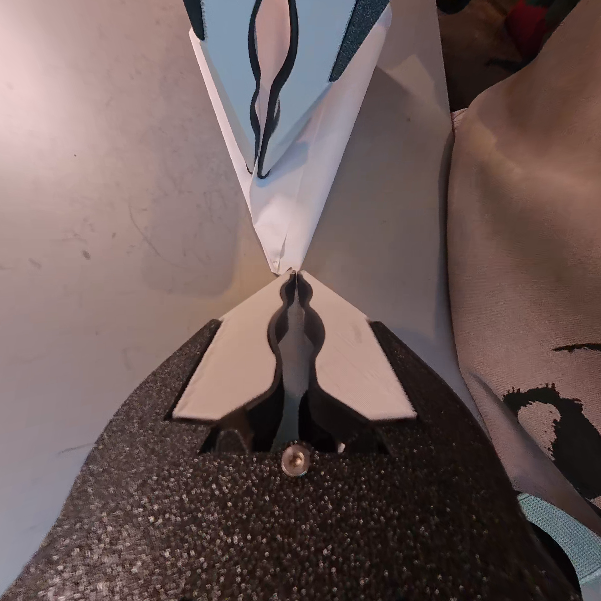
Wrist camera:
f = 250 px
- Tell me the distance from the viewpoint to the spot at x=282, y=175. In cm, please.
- Roughly 17.5 centimeters from the viewpoint.
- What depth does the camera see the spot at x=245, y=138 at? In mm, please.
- It's roughly 142 millimeters from the lens.
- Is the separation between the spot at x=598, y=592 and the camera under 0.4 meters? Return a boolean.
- false
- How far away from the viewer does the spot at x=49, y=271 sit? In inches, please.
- The spot at x=49, y=271 sits about 5.0 inches away.
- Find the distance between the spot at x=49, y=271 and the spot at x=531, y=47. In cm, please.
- About 231.0 centimeters.
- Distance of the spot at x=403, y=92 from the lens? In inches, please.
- I'd say 8.9 inches.
